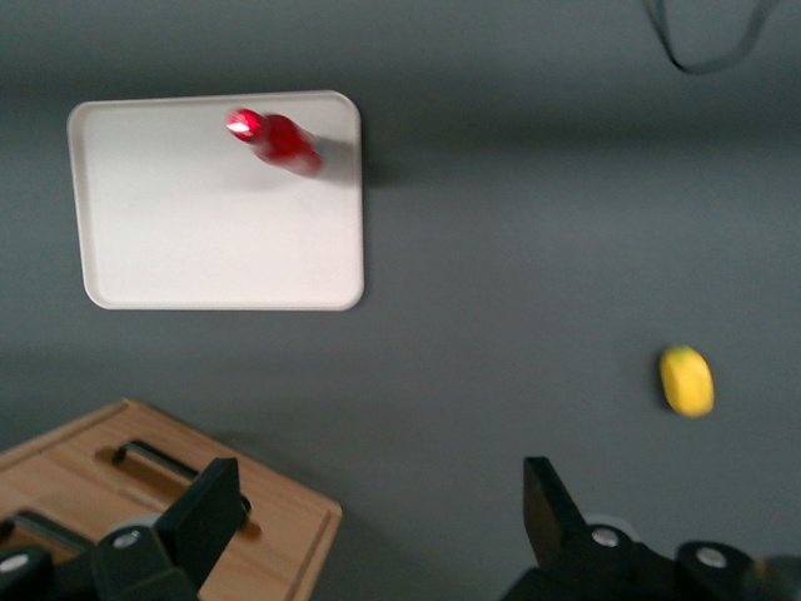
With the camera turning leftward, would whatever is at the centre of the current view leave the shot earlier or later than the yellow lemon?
later
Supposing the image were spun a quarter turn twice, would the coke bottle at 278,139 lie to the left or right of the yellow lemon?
right
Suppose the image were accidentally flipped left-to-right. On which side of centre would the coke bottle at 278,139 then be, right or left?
right
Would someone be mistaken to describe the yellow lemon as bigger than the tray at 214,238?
yes
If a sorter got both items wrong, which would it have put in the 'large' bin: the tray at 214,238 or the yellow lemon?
the yellow lemon
